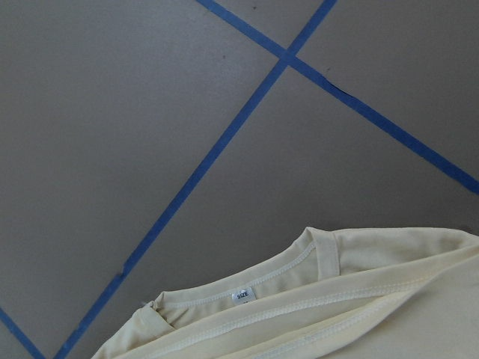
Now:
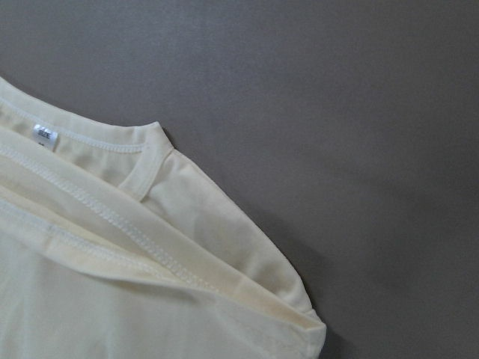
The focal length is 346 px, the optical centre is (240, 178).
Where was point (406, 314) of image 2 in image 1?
out of view
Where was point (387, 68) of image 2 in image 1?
out of view
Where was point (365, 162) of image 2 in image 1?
out of view
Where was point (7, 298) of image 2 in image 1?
out of view
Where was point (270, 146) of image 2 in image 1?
out of view
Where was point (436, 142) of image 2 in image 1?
out of view
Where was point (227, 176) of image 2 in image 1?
out of view
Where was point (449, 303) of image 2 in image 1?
out of view
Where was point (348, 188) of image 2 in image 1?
out of view
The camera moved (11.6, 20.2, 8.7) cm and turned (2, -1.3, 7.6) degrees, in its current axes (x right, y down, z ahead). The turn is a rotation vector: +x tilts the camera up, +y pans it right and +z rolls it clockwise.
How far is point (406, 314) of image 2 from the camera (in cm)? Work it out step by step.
In image 1: out of view, so can't triangulate
Depth ≈ 16.3 cm
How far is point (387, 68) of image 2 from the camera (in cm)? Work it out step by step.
In image 1: out of view, so can't triangulate
Depth ≈ 17.5 cm
